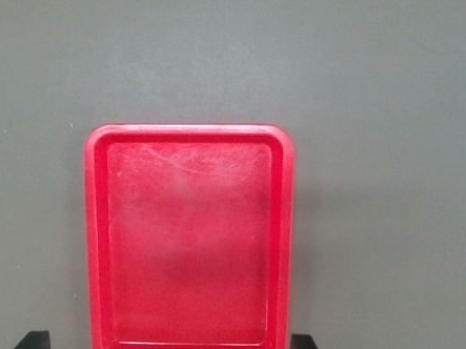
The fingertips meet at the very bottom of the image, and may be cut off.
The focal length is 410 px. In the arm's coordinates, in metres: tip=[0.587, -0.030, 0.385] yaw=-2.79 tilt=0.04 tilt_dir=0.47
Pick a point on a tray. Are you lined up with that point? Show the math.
Tray: at (190, 201)
Spot straight below the gripper: (201, 204)
Offset right in the image ≈ -0.014 m
Offset up in the image ≈ 0.004 m
Image right, in the arm's axes = (cos(yaw), sin(yaw)) = (cos(-2.79), sin(-2.79)) = (-0.939, -0.344)
Image up, in the arm's axes = (-sin(yaw), cos(yaw)) = (0.344, -0.939)
Move = offset right × image right + offset up × image up = -0.014 × (-0.939, -0.344) + 0.004 × (0.344, -0.939) = (0.015, 0.001) m
Goal = tip + move = (0.587, -0.030) + (0.015, 0.001) = (0.602, -0.029) m
Length of the move = √(0.015² + 0.001²) = 0.015 m
Lined up (within 0.02 m)? 0.015 < 0.02, so yes
